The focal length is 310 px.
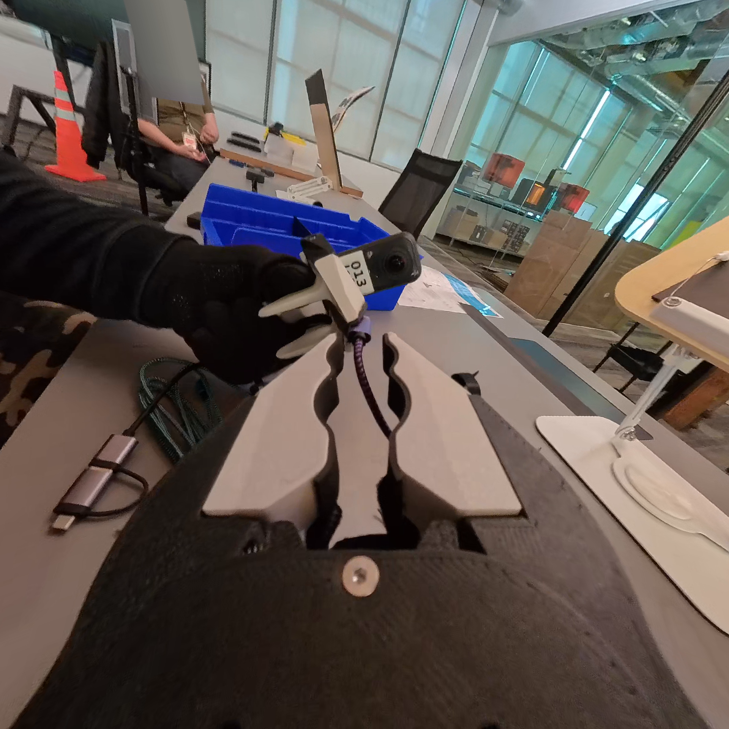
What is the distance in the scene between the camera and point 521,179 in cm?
492.2

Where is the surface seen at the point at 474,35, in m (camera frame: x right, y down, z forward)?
(1.419, -4.266, 3.961)

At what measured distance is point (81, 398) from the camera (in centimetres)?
23.1

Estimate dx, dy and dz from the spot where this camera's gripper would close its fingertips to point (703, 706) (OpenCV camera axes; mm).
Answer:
(205, 223, 33)

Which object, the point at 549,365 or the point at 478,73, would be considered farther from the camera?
the point at 478,73

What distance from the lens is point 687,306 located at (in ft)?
0.908

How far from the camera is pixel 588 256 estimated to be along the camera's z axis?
9.455ft

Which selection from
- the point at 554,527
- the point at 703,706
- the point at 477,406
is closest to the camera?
the point at 554,527

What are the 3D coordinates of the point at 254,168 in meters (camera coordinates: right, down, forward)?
(-0.540, -0.963, 1.502)

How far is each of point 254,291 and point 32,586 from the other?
0.623 feet

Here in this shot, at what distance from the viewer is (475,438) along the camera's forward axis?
0.080m

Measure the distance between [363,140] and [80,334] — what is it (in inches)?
210.14

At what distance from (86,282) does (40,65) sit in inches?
194.54

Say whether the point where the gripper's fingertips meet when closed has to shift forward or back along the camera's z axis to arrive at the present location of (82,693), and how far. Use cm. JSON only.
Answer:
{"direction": "back", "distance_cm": 11.4}

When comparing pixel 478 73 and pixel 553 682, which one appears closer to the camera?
pixel 553 682

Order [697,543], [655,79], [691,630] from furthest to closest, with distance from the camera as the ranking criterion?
[655,79] → [697,543] → [691,630]

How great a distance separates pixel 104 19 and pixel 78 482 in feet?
12.525

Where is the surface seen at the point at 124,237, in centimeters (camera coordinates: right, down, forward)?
(-18.9, -10.0, 24.1)

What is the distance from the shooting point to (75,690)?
4.1 cm

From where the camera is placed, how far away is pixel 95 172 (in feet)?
8.933

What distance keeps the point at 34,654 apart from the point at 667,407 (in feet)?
7.249

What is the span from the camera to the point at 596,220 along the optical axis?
4898 mm

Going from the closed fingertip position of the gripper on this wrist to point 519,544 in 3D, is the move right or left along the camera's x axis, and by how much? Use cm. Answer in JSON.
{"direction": "right", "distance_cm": 2.9}

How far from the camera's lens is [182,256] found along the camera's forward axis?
237 millimetres

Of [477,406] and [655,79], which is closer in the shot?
[477,406]

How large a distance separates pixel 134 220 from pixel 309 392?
26.4cm

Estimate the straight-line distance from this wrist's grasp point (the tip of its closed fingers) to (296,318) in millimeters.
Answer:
84
